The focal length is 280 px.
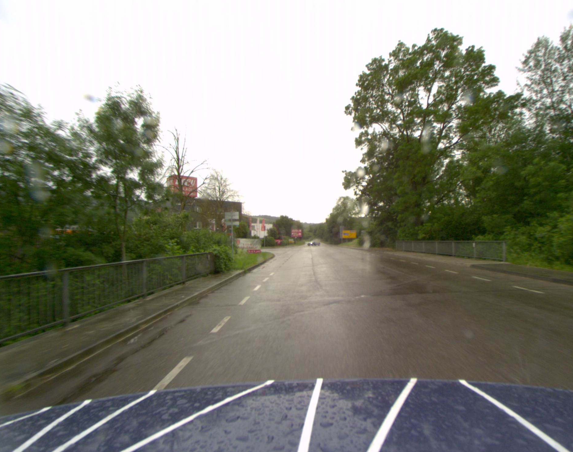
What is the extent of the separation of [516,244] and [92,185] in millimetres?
18611

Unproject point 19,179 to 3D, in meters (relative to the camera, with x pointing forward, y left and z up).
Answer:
(8.33, 6.88, 1.17)

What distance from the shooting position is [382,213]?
3234 cm

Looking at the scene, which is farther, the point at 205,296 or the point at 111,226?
the point at 111,226

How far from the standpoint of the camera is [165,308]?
695 cm

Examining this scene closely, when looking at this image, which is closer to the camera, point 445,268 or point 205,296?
point 205,296

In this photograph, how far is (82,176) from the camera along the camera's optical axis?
12091 millimetres

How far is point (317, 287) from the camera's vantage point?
9.21 metres

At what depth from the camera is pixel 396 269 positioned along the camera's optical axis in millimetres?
12866

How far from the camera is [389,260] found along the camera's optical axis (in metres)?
17.4

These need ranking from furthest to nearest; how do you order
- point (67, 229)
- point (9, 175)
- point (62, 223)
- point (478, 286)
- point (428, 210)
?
point (428, 210)
point (67, 229)
point (62, 223)
point (9, 175)
point (478, 286)

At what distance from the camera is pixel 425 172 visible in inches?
847

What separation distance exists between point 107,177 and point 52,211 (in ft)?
6.60

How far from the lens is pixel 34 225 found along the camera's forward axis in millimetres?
9767

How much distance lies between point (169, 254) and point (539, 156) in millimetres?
23636

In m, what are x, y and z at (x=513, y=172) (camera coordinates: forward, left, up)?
(17.05, -15.35, 3.63)

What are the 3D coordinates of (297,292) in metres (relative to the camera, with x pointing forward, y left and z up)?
(8.49, -0.42, -2.07)

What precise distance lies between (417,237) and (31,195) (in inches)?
1011

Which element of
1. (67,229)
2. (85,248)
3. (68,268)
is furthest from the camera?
(85,248)

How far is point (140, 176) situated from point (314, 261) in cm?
1256

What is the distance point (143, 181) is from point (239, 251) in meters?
15.4

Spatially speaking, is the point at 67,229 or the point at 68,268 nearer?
the point at 67,229

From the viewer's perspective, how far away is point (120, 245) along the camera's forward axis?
1209cm
